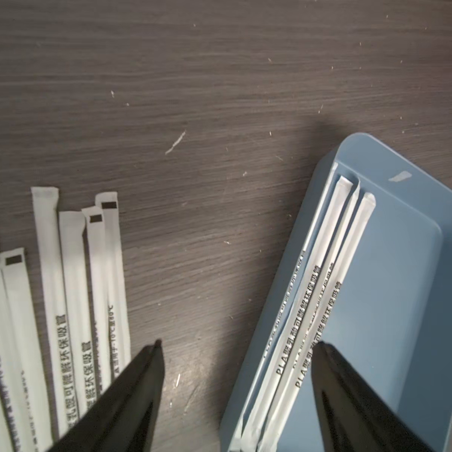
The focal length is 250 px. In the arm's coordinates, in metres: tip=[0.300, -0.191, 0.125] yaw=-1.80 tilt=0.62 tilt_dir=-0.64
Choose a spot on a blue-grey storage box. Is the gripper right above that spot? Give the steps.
Blue-grey storage box: pixel (400, 324)
Spot straight below the gripper: (192, 301)
Offset right in the picture ≈ 0.203 m
Offset up in the picture ≈ -0.032 m
Picture right, in the arm's axes = (cos(yaw), sin(yaw)) = (cos(-1.80), sin(-1.80)) = (-0.227, -0.974)
Picture up, in the arm's axes = (-sin(yaw), cos(yaw)) = (0.974, -0.227)
Move = offset right * picture right + offset up * picture up = 0.203 * (-0.227, -0.974) + (-0.032) * (0.974, -0.227) = (-0.077, -0.190) m
Target = tip + move = (0.300, -0.191) + (-0.077, -0.190) = (0.223, -0.381) m
Distance to move = sqrt((-0.077)^2 + (-0.190)^2) = 0.205 m
Lined up (within 0.02 m)? 0.205 >= 0.02, so no
